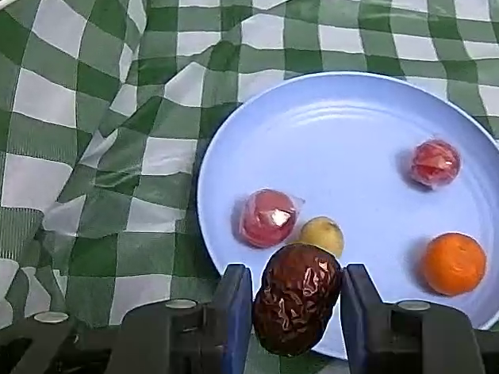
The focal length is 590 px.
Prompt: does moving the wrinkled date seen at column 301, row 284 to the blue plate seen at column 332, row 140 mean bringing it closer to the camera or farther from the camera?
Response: farther

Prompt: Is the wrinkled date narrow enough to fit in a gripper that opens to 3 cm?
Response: Yes.

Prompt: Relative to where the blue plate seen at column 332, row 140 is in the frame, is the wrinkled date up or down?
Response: down

